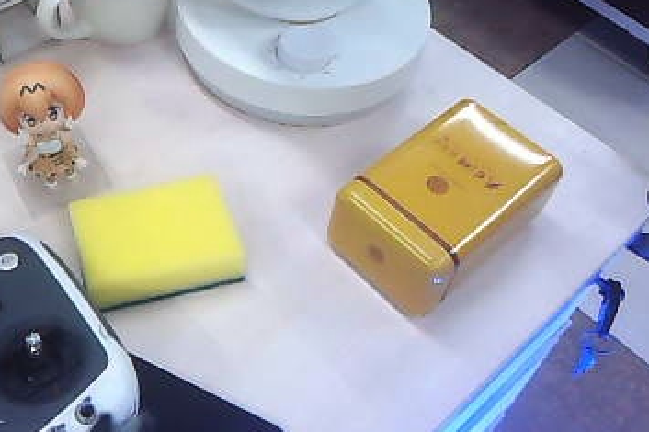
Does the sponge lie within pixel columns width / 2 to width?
No
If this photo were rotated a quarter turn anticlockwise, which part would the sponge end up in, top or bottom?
Bottom
